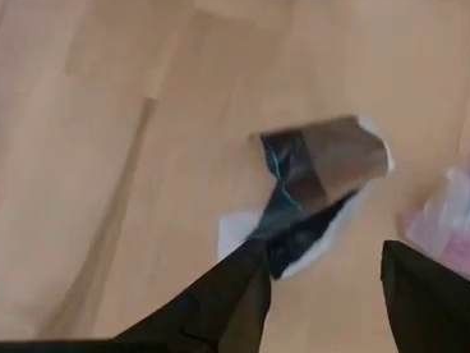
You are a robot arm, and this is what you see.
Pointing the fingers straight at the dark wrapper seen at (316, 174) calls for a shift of 0.2cm to the left and 1.0cm up.
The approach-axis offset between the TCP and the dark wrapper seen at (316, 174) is 4.1cm.
